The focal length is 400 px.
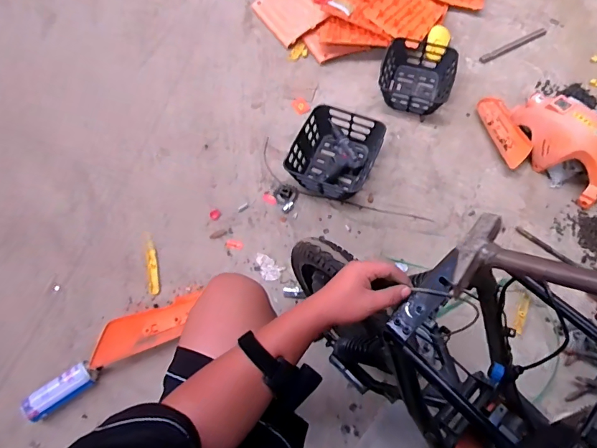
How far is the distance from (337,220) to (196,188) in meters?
0.498

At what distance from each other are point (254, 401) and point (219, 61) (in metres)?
1.573

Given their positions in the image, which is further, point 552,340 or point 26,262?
point 26,262

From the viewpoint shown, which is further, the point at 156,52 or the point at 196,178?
the point at 156,52

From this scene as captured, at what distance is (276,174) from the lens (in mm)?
1451

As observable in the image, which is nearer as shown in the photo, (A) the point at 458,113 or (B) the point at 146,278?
(B) the point at 146,278

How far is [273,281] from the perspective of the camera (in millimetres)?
1250

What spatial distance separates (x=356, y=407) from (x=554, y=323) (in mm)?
629

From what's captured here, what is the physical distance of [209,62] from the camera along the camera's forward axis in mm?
1753

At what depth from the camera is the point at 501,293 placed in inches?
26.23

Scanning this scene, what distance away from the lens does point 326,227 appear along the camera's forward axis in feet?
4.347

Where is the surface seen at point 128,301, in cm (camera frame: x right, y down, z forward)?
(-48.6, 22.3, 122.0)

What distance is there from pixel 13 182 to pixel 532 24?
2295 mm

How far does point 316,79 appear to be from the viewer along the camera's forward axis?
1.699 metres

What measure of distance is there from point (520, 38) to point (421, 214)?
1186 millimetres

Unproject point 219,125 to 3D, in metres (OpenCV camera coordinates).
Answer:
(-0.294, -0.374, 1.568)

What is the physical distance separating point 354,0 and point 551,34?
39.36 inches

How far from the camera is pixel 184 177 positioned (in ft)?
4.755

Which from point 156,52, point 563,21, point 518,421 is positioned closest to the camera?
point 518,421

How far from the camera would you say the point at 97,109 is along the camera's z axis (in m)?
1.602

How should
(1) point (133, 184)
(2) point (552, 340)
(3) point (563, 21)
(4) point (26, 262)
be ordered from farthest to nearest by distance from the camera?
(3) point (563, 21)
(1) point (133, 184)
(4) point (26, 262)
(2) point (552, 340)

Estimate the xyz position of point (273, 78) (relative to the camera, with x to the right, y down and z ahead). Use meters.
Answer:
(-0.101, -0.601, 1.688)

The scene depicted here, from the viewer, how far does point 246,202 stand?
4.538 ft
